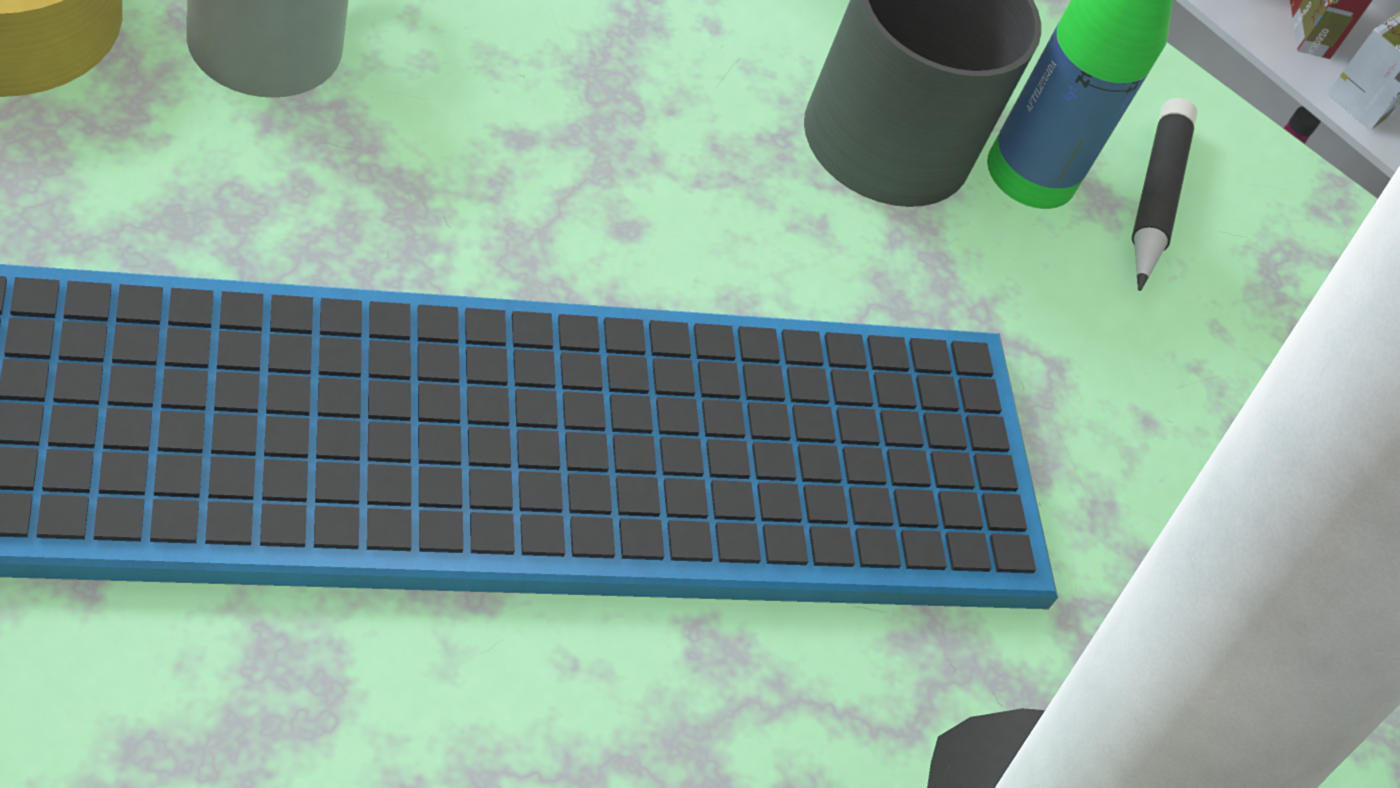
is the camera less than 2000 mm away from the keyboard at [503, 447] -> yep
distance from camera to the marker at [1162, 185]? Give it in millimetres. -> 880 mm
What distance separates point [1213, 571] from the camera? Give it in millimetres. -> 386 mm
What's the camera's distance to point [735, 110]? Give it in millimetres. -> 866 mm
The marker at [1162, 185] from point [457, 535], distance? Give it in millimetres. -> 395 mm
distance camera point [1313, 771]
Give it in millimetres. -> 419 mm
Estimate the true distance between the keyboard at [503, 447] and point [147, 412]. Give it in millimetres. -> 132 mm
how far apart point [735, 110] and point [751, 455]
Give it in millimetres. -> 201 mm
